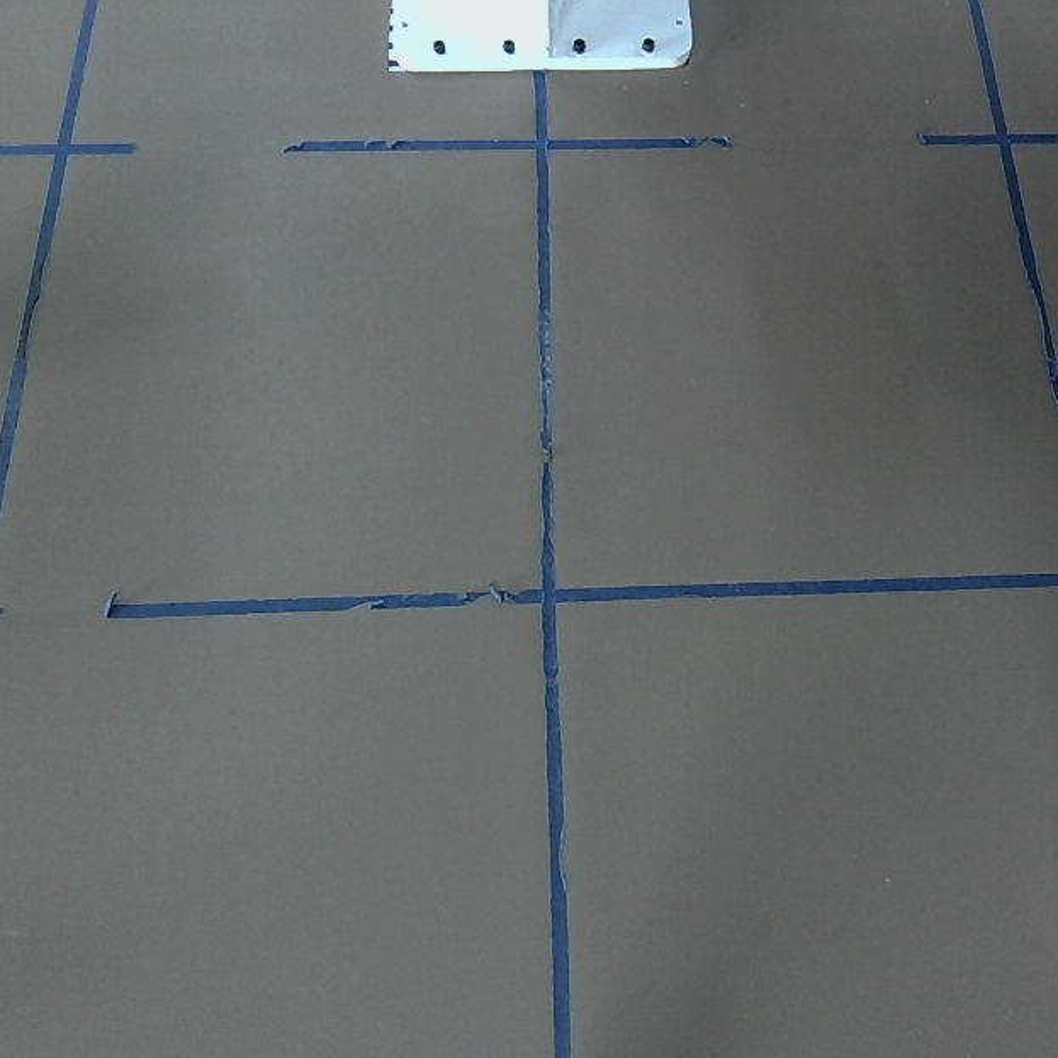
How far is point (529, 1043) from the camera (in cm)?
72.1
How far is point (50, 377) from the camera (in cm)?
88.7
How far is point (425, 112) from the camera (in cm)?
100.6
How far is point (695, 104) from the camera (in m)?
1.023
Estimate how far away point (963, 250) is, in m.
0.973
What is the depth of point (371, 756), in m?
0.784
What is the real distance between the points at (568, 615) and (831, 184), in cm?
43.9
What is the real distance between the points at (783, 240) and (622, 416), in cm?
21.2
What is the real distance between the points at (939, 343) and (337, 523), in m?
0.486
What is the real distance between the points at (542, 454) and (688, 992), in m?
0.379
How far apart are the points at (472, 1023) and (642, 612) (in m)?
0.283
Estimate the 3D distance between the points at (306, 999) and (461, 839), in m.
0.130
